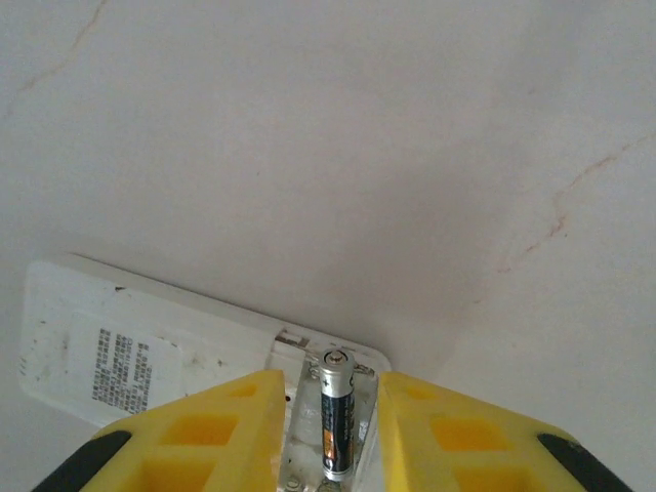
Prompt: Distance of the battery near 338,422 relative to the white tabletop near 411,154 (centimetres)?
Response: 7.9 cm

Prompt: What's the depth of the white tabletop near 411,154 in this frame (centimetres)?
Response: 11.7 cm

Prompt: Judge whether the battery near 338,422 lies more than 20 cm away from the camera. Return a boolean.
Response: false

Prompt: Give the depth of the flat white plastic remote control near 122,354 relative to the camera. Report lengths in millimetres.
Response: 126 mm

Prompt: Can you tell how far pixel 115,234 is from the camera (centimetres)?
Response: 14.1 cm

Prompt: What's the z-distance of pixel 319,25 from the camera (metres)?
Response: 0.118 m

